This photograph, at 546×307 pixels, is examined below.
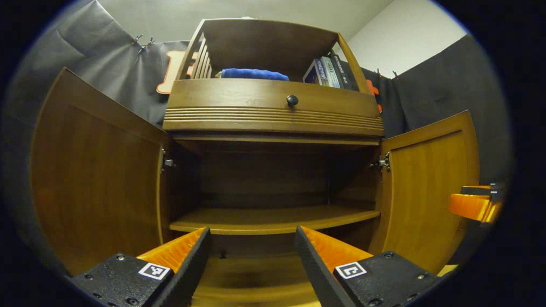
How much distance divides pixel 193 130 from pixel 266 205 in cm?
44.4

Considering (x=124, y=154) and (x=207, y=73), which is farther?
(x=207, y=73)

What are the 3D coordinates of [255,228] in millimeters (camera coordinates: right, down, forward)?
(-32, 177, 324)

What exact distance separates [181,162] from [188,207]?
0.555 feet

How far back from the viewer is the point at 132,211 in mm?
178

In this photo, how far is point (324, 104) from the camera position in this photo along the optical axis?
34.6 cm

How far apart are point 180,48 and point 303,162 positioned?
89.3 centimetres

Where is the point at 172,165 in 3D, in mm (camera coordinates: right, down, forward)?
(-203, 28, 306)

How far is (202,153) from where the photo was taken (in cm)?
54.6

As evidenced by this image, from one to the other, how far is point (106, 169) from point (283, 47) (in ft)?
2.362

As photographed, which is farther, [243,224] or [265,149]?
[265,149]

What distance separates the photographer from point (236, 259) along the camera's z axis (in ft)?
1.903

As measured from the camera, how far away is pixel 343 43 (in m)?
0.478

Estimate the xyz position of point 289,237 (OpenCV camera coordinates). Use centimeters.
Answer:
(7.8, 39.0, 63.8)

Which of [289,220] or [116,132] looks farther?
[289,220]

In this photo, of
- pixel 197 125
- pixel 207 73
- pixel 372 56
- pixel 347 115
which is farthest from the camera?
pixel 372 56

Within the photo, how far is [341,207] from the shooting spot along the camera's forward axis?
0.518m

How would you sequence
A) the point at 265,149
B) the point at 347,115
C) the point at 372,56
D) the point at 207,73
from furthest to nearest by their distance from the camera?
1. the point at 372,56
2. the point at 207,73
3. the point at 265,149
4. the point at 347,115

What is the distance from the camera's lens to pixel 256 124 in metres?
0.311

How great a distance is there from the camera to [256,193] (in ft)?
2.029

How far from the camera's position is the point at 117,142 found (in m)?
0.157

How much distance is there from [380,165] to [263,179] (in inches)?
15.78

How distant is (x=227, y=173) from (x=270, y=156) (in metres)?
0.170
